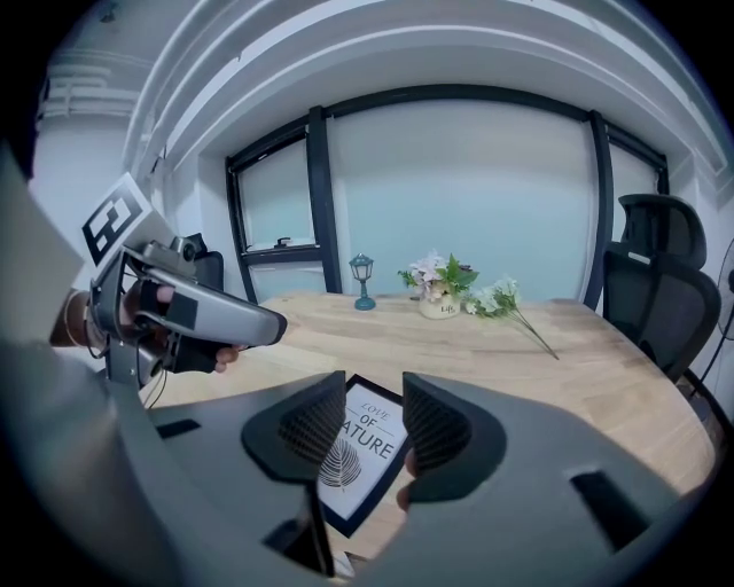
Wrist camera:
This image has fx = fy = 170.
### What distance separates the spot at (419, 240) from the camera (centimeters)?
92.5 cm

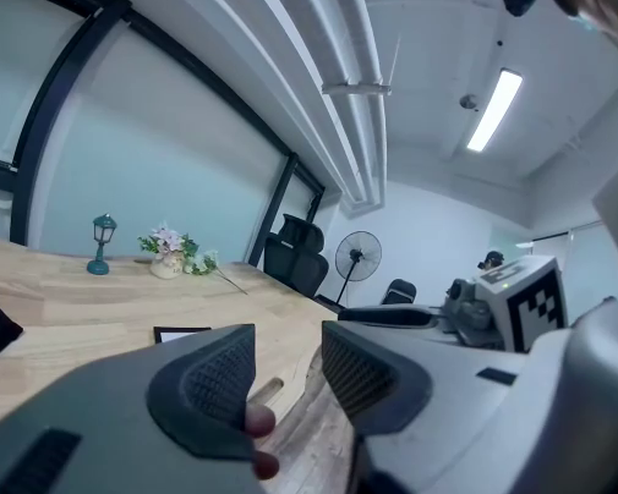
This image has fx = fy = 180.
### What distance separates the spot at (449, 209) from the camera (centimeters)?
267.5 cm

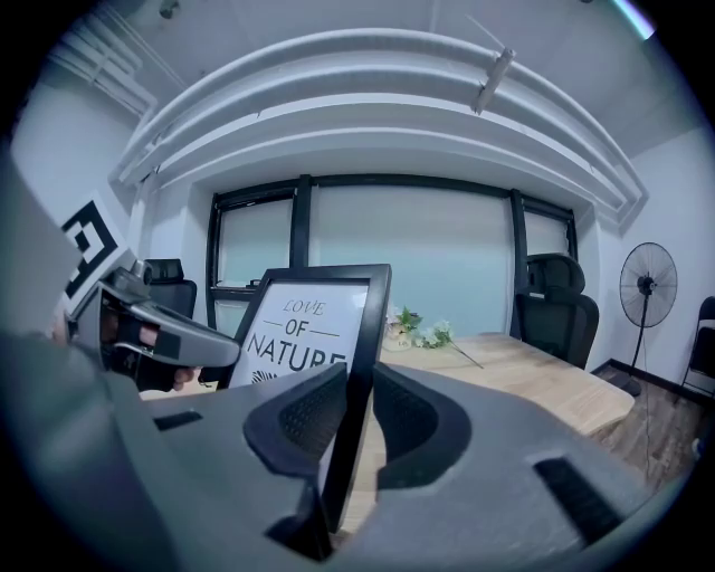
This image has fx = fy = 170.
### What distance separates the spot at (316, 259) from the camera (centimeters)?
121.0 cm

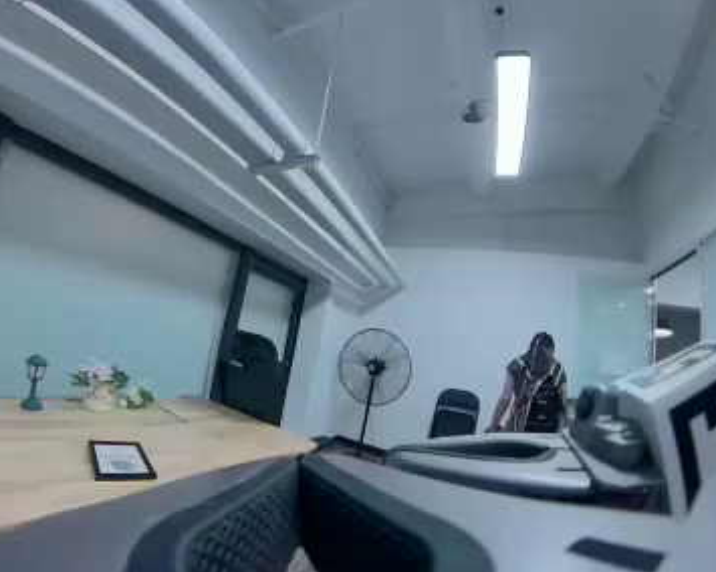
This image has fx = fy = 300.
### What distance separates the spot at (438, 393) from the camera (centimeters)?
318.0 cm

